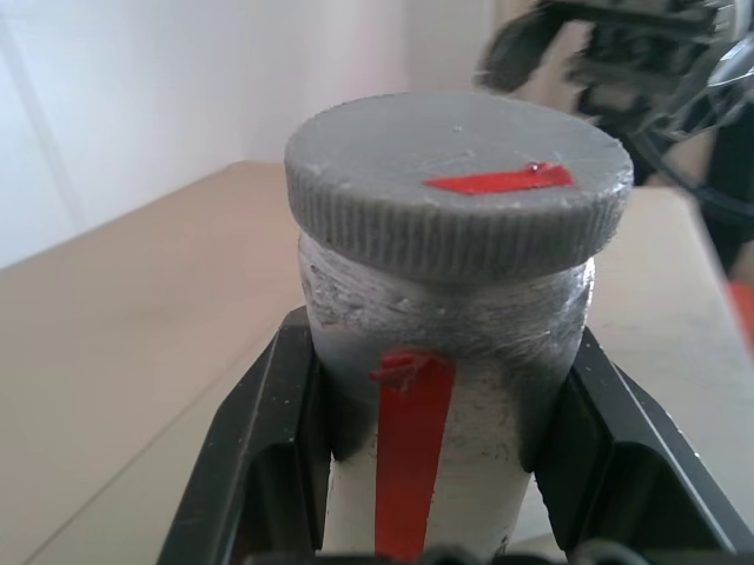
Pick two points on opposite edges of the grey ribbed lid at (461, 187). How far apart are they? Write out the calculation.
Actual span ≈ 4.2 cm
Edges: (289, 187), (629, 187)
Span in pixels = 629 − 289 = 340 px
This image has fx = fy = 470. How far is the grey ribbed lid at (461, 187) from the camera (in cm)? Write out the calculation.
Distance = focal length × actual span ÷ span in pixels = 470 × 4.2 ÷ 340 = 5.8 cm
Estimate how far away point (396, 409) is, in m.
0.063
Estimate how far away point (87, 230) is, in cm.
69.5
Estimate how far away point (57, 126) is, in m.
0.632
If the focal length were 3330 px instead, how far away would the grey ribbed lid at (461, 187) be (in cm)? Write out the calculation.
Distance = focal length × actual span ÷ span in pixels = 3330 × 4.2 ÷ 340 = 41.1 cm
